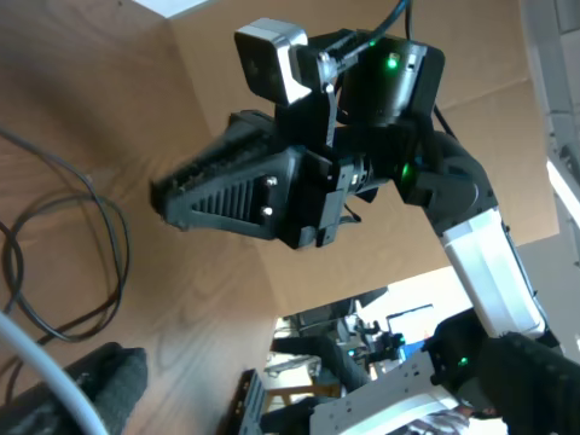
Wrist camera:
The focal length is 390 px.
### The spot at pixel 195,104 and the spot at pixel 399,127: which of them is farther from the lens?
The spot at pixel 195,104

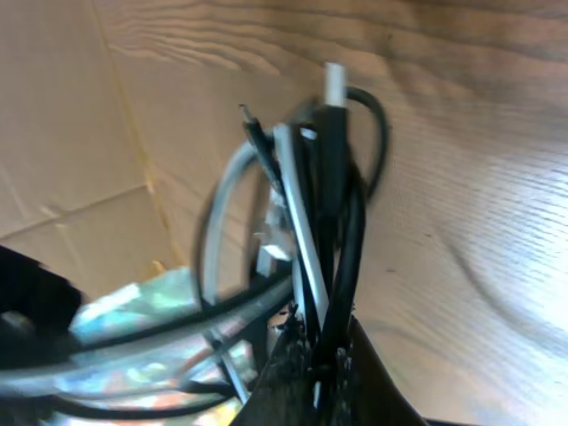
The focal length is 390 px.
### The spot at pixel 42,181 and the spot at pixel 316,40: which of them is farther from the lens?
The spot at pixel 42,181

